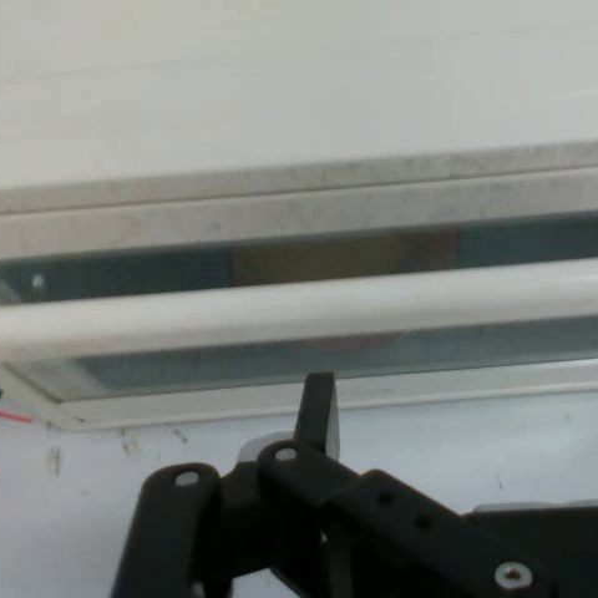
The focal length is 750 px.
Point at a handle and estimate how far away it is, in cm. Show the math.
Location: (380, 307)
Edges: (377, 277), (382, 331)
Apparent size = sqrt((382 - 377)**2 + (331 - 277)**2) = 54 px
Physical size ~ 2.1 cm
Depth = focal length * physical size / apparent size = 750 * 2.1 / 54 = 29.2 cm
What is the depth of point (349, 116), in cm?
28.4
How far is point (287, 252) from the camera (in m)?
0.332
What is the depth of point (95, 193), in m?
0.284
